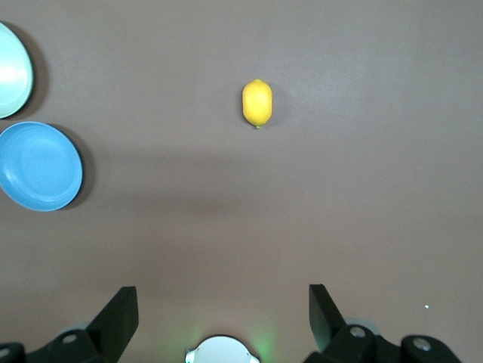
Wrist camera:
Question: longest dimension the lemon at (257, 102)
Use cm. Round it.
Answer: 9 centimeters.

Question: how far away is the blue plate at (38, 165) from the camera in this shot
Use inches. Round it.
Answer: 25 inches.

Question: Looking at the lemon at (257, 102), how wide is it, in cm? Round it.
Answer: 6 centimeters.

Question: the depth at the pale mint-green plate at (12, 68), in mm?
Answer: 601 millimeters.

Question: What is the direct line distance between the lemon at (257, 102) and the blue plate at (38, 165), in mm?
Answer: 509 millimeters.

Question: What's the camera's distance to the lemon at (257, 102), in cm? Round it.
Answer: 55 centimeters.

